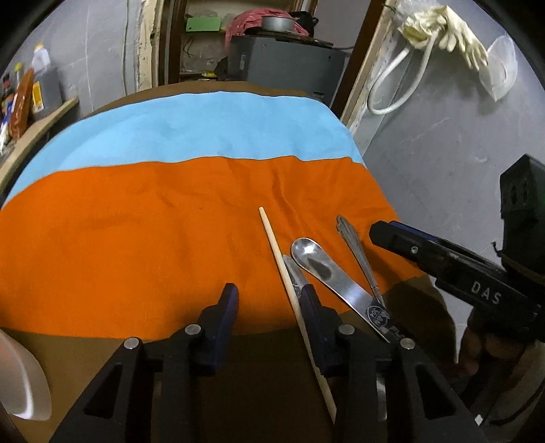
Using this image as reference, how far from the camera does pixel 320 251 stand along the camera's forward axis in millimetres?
145

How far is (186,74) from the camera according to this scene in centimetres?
122.7

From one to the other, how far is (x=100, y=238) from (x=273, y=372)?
5.62 inches

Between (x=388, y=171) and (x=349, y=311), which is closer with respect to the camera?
(x=349, y=311)

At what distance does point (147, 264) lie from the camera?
11.6cm

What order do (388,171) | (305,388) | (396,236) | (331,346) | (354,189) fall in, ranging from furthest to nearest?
(388,171) > (354,189) > (396,236) > (305,388) > (331,346)

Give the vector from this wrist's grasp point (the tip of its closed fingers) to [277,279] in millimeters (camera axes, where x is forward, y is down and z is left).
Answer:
(0, -8, -5)

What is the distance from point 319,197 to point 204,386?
0.171m

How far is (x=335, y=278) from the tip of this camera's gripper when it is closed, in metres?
0.046

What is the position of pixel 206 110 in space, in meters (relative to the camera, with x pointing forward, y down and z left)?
(0.221, -0.160, 0.079)

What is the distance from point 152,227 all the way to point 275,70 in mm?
960

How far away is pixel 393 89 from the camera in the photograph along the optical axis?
51.2cm

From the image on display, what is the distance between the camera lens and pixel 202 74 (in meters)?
1.234

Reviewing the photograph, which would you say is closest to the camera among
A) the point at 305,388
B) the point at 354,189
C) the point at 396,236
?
the point at 305,388

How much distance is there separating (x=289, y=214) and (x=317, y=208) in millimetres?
30

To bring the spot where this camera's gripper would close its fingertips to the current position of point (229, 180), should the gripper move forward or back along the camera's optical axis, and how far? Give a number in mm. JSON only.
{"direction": "forward", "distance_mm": 40}

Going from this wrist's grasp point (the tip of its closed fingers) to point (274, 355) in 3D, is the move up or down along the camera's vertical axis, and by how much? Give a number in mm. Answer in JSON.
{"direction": "down", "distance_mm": 30}

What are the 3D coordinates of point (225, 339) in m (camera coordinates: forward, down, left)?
(0.080, 0.043, 0.018)

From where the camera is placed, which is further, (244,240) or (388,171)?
(388,171)

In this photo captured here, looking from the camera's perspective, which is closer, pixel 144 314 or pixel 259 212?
pixel 144 314

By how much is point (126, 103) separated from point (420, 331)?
445 mm

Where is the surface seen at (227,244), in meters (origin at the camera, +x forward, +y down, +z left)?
(0.137, 0.005, 0.028)

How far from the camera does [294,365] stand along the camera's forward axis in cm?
10.1

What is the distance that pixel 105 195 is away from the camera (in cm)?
13.2

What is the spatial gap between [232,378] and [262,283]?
6.0 cm

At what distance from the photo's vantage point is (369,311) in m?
0.125

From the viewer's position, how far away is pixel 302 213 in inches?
6.67
